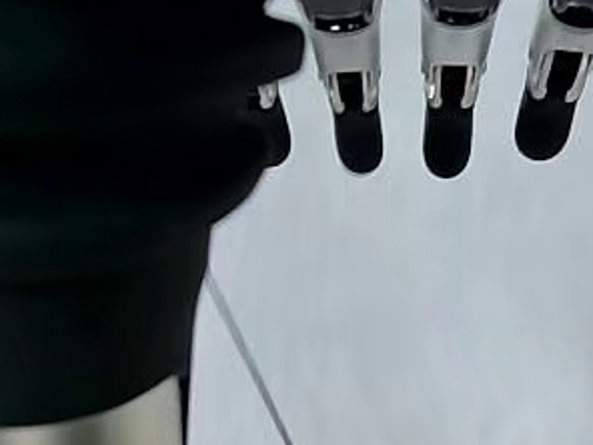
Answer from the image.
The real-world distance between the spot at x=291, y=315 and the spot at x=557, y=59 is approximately nineteen inches.
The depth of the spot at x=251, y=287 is twenty-six inches.
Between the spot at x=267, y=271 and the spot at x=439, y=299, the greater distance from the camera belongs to the spot at x=267, y=271.
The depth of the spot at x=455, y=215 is nineteen inches.
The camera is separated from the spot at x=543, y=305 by seventeen inches.
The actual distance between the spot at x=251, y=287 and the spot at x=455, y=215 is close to ten inches.
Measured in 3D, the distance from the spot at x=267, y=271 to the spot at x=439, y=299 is eight inches.
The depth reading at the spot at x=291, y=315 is twenty-four inches.
